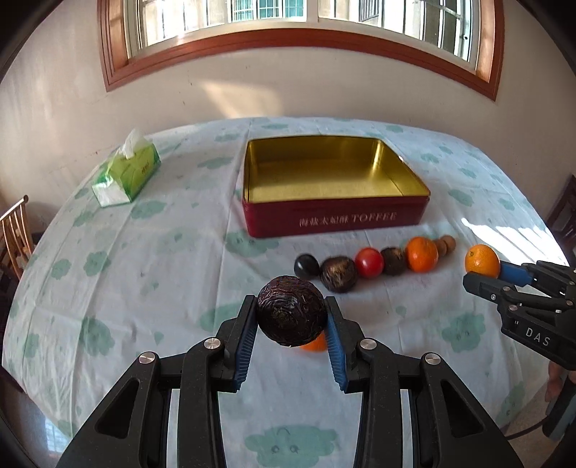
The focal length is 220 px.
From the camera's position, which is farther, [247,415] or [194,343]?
[194,343]

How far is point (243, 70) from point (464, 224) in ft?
2.326

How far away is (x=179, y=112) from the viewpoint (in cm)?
60.9

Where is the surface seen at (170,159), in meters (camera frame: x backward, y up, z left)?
(-0.409, 0.185, 0.259)

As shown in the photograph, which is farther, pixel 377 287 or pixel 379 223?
pixel 379 223

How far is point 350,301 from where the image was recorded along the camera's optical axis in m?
0.201

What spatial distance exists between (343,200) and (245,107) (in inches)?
23.75

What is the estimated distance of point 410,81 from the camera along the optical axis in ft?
1.689

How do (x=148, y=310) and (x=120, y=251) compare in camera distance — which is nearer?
(x=148, y=310)

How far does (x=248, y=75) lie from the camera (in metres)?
0.540

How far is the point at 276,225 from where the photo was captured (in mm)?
242

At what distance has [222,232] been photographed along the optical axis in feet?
0.862

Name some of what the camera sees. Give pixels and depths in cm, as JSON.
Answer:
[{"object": "wrinkled dark fruit", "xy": [291, 310], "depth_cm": 10.3}]

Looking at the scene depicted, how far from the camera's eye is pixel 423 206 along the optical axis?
24.5 cm

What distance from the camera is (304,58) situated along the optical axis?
0.498 m

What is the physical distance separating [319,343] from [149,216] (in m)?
0.296

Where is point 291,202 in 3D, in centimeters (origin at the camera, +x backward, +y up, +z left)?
(-22.0, 4.2, -0.2)

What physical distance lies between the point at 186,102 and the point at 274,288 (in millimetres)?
777
